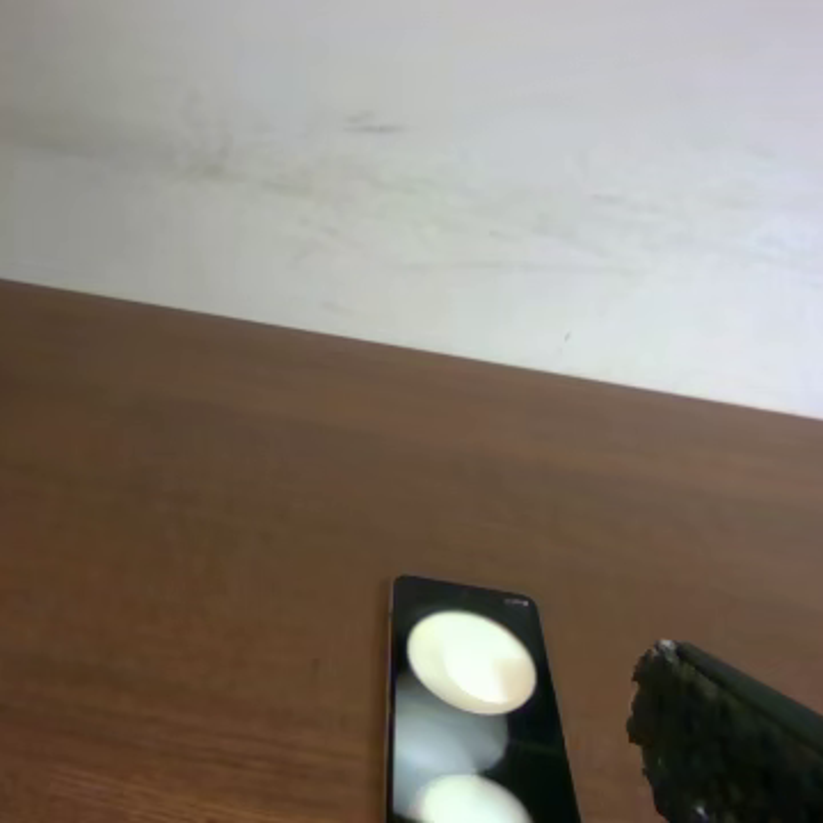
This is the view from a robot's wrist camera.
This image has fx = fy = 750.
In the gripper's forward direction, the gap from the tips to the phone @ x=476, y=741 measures 13.1cm.
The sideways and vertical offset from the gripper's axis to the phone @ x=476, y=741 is 6.6cm to the right and 16.8cm down.
